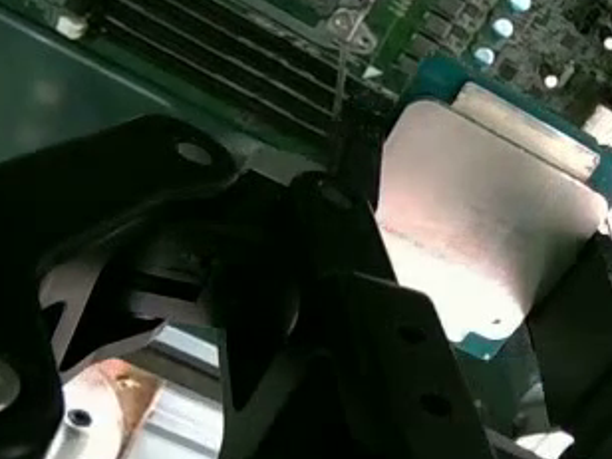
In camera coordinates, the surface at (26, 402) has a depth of 3 in.
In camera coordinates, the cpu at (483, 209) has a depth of 6 in.
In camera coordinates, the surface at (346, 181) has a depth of 5 in.
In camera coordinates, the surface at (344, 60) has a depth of 13 in.
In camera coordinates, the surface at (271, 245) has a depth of 4 in.
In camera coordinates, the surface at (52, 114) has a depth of 12 in.
